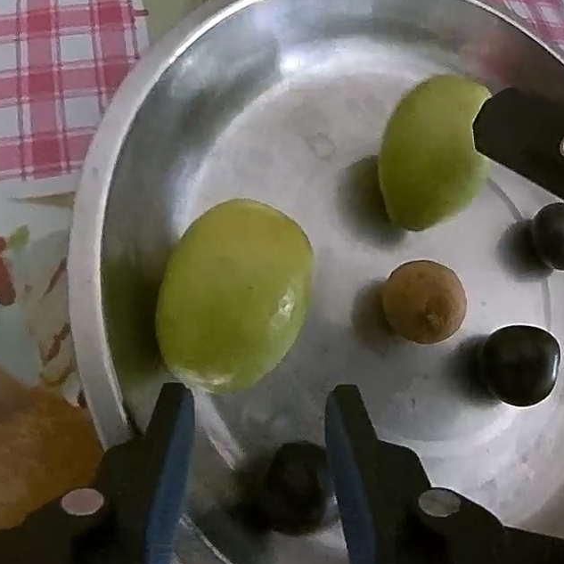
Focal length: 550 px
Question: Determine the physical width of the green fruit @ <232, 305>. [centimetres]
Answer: I'd say 3.7 cm.

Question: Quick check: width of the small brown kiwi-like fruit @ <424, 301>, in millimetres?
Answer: Around 26 mm across.

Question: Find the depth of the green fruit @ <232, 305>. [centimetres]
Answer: The green fruit @ <232, 305> sits about 13.0 cm away.

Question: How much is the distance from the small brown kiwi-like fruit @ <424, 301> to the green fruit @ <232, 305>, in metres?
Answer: About 0.062 m.

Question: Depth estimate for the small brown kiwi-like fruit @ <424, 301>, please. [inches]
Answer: It's about 6.2 in away.

